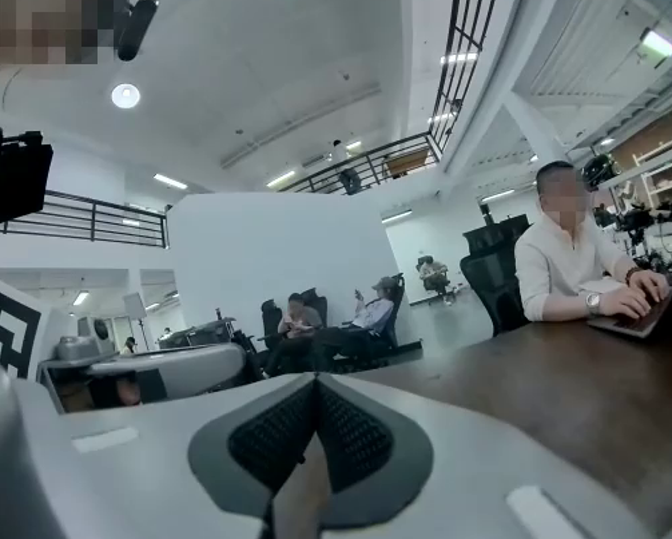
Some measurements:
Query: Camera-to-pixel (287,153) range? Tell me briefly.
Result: Pixel (287,153) is at a depth of 5.89 metres.
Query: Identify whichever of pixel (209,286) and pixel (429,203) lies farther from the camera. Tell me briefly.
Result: Comparing pixel (209,286) with pixel (429,203), the object at greater depth is pixel (429,203).
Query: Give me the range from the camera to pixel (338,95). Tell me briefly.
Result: Relative to the camera, pixel (338,95) sits at a depth of 4.38 metres.
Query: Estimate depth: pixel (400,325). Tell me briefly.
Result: The distance from the camera to pixel (400,325) is 2.37 metres.
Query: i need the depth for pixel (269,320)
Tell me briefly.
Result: From the viewpoint of this photo, pixel (269,320) is 2.62 metres away.
